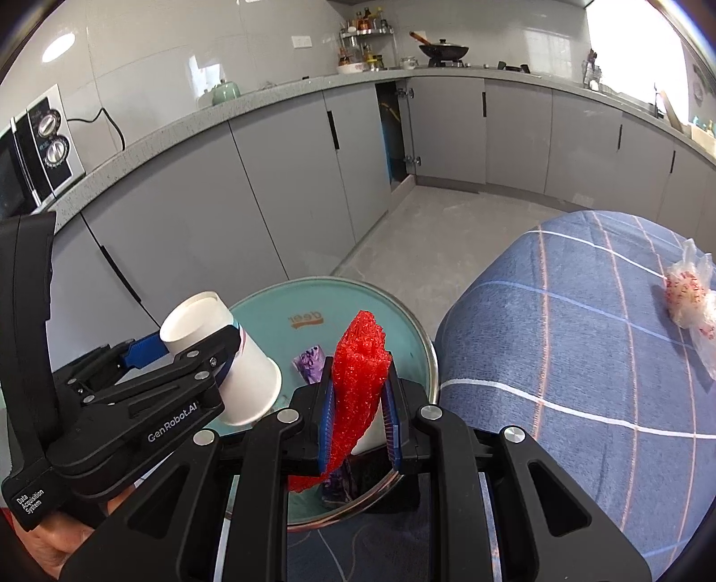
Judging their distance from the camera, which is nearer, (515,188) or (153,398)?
(153,398)

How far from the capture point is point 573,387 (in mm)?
123

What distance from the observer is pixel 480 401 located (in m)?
0.13

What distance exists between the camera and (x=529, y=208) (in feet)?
4.37

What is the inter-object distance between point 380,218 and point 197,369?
1.40 metres

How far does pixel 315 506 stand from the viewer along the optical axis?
0.24 m

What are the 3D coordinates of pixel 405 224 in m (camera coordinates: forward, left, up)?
(1.382, -0.264, 0.358)

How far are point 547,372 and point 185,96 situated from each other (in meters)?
1.36

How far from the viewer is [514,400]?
125 mm

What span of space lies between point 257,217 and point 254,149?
0.606 ft

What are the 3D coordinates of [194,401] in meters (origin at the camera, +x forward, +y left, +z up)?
(0.092, 0.064, -0.043)

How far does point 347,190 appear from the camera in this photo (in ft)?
3.38

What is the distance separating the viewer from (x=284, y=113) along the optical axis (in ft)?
2.09

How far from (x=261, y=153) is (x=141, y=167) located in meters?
0.33

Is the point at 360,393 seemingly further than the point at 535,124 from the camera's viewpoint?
No

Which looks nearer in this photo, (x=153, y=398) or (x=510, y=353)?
(x=153, y=398)

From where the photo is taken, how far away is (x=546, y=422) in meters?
0.11

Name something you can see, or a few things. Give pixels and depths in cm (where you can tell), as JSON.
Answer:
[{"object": "crumpled clear plastic bag", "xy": [686, 291]}, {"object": "blue checked cloth", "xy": [559, 358], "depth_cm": 13.8}]
